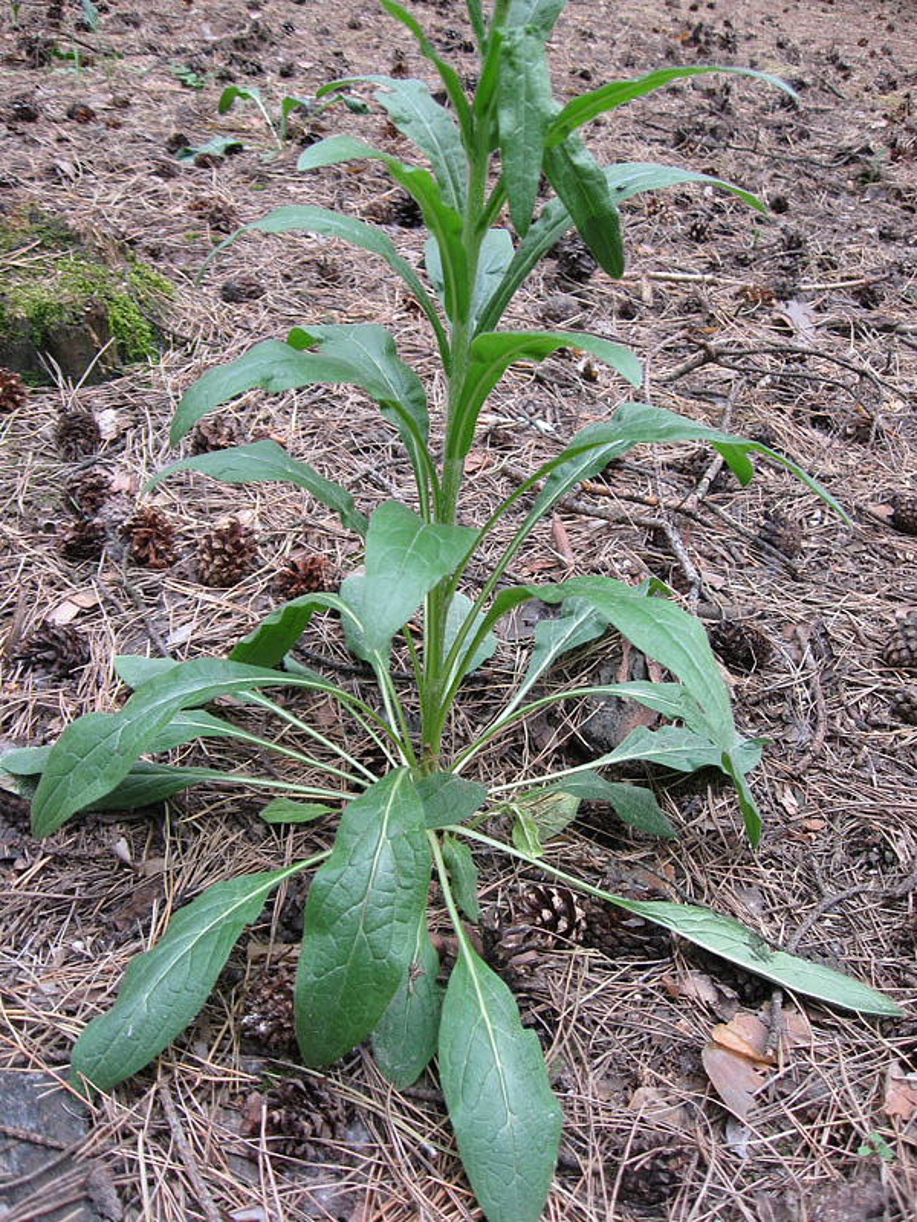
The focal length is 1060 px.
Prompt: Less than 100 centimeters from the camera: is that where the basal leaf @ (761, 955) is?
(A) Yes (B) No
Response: A

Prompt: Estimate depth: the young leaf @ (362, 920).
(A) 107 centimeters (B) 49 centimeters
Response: B

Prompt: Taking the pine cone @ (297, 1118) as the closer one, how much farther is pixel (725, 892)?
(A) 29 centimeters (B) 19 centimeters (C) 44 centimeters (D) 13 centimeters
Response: D

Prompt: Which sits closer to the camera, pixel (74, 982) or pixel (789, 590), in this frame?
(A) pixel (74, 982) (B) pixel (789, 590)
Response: A

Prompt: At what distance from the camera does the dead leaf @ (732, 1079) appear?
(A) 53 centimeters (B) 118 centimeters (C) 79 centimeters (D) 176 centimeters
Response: A

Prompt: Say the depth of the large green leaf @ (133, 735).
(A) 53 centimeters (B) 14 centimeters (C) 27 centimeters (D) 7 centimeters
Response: A

